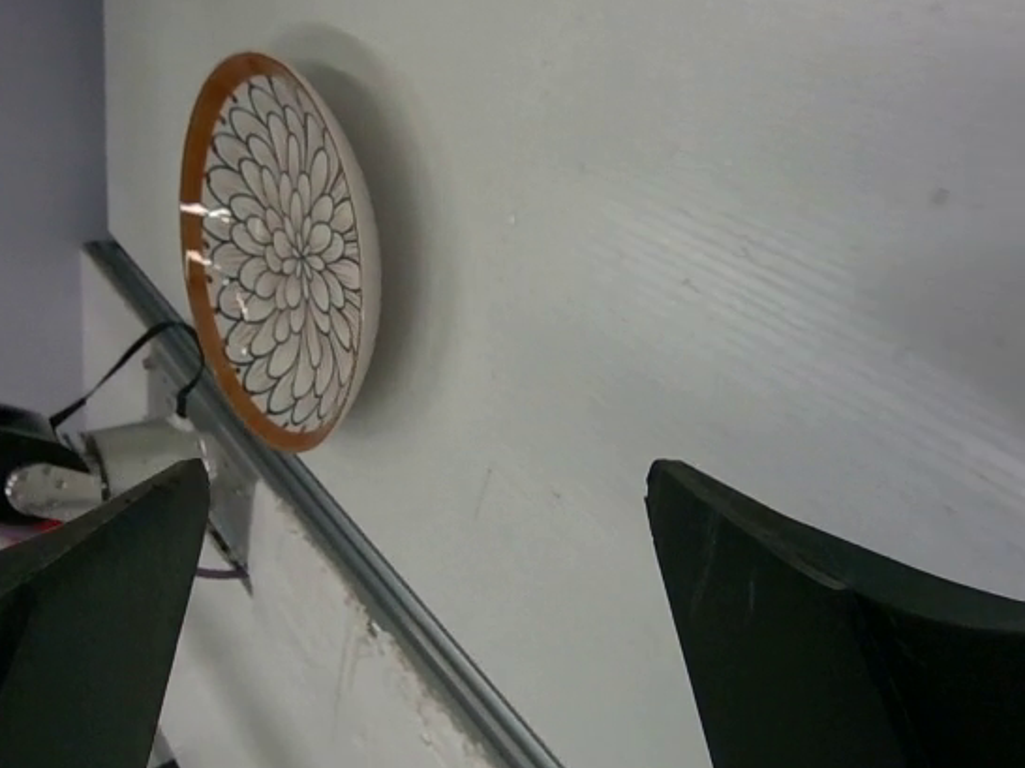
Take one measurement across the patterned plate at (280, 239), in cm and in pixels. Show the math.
Actual span ≈ 19.2 cm
Edge pixels: (262, 55), (299, 450)
Span in the image = √((299 - 262)² + (450 - 55)²) = 397 px
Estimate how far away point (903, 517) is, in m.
0.190
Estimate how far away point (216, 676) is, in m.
0.664
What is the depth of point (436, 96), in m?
0.304
